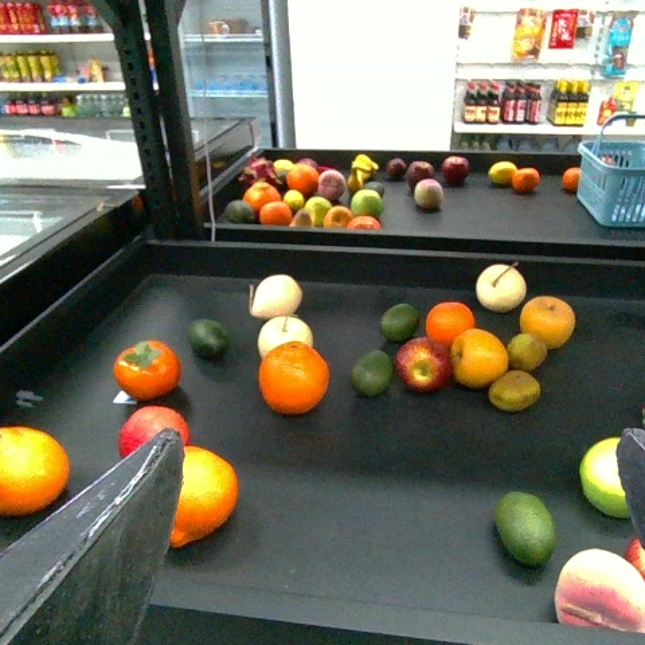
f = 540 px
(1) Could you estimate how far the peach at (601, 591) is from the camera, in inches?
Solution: 17 in
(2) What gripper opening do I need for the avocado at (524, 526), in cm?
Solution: 6 cm
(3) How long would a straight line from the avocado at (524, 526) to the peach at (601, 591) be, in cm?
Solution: 9 cm
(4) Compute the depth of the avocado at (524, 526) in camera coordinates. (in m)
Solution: 0.52 m
